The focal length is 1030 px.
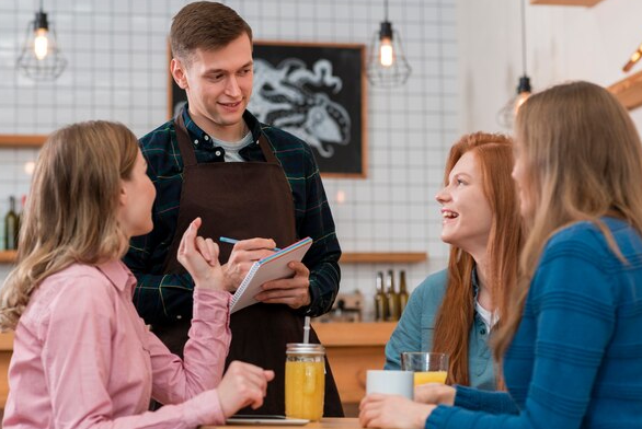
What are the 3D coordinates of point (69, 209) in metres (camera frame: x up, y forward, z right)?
(0.01, 1.74, -0.42)

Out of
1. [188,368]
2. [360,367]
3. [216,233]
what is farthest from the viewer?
[360,367]

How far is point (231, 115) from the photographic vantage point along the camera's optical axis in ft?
7.69

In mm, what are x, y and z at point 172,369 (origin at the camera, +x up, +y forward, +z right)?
(-293, 1955, -281)

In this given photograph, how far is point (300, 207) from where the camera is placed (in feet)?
8.12

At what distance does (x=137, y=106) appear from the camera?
5.46 meters

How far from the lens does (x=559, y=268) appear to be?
1.44m

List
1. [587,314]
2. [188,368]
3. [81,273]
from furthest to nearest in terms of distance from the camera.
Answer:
[188,368], [81,273], [587,314]

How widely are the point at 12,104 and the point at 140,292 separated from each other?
345 centimetres

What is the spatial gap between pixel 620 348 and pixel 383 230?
420 cm

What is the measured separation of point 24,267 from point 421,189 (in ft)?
13.6

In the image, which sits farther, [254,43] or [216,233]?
[254,43]

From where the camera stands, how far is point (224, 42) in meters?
2.32

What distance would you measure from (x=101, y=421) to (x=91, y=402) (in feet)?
0.11

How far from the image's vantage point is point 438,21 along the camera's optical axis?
5.78 meters

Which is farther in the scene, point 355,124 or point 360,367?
point 355,124

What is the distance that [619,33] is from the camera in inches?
157

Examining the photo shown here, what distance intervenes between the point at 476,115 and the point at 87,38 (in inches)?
82.5

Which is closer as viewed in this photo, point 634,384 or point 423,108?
point 634,384

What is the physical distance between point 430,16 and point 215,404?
444 centimetres

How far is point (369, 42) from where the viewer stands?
5.69 metres

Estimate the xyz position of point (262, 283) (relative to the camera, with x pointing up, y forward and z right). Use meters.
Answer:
(-0.15, 2.17, -0.12)

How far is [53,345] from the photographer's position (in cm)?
161
